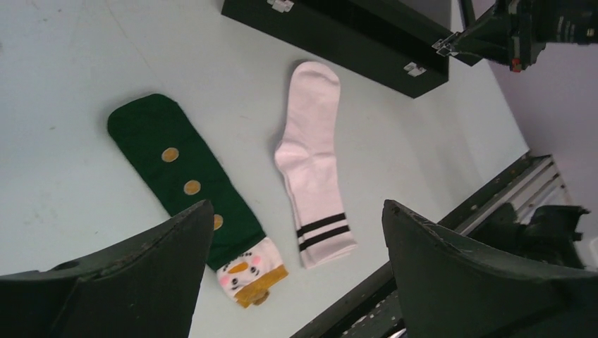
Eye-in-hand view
How far is it from the fingertips to the white sock at pixel (304, 156), in centimetres? Answer in JSON.
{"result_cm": 26.9}
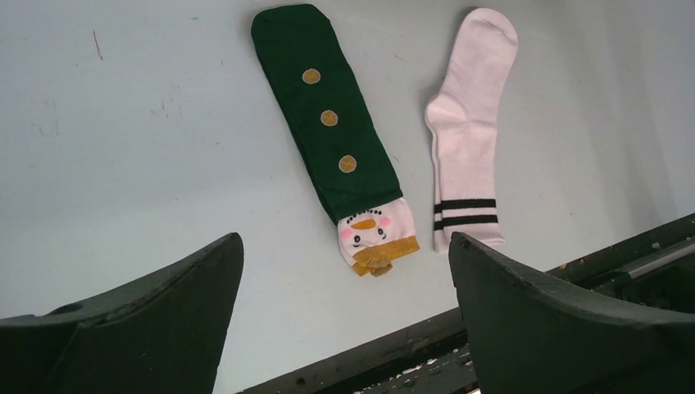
How far is it from the fingertips to the white sock at pixel (461, 108), in centimetres? Answer in JSON.
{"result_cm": 29.5}
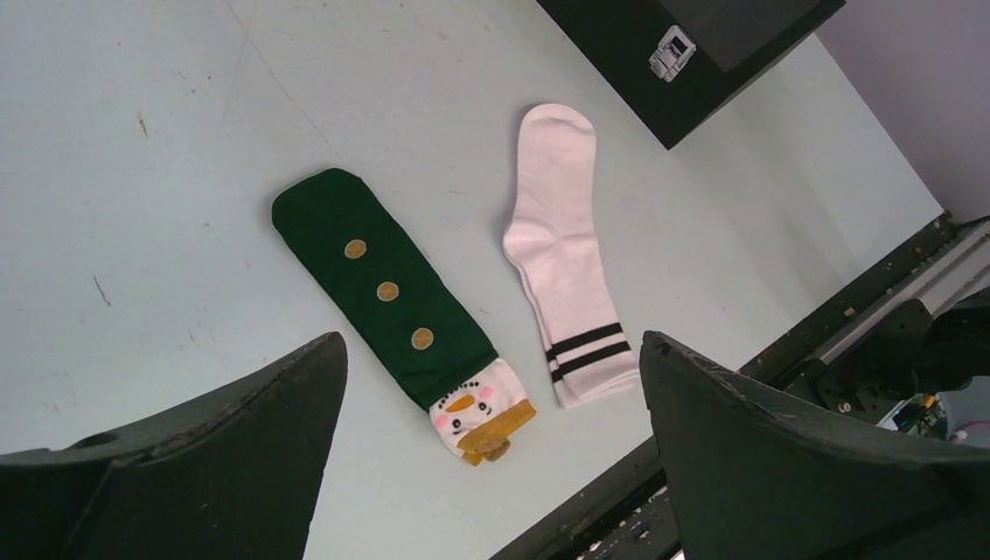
How far is it from the fingertips to the white sock at pixel (551, 242), in centimetres? Answer in JSON.
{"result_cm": 32.0}
